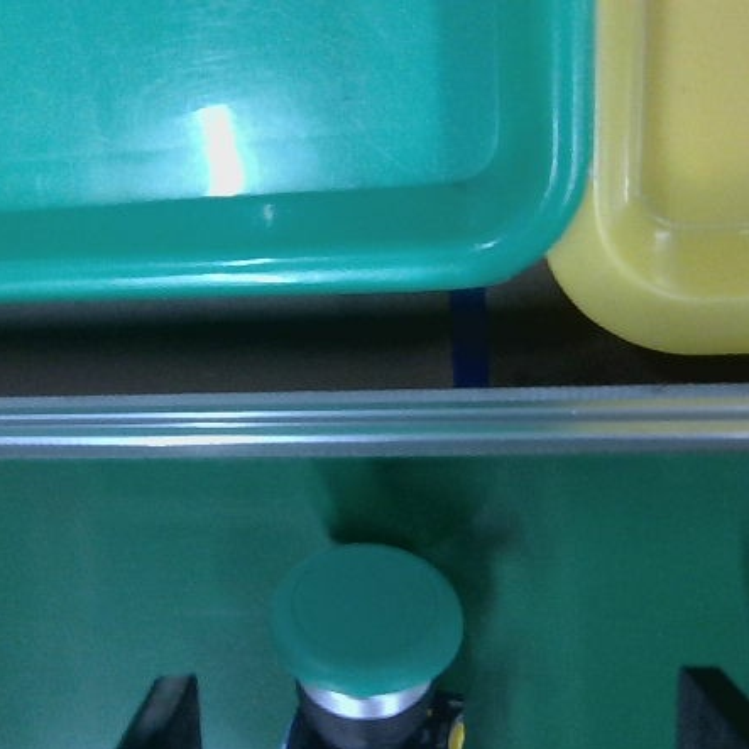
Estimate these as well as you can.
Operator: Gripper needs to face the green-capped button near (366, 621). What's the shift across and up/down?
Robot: 1.4cm left, 1.4cm up
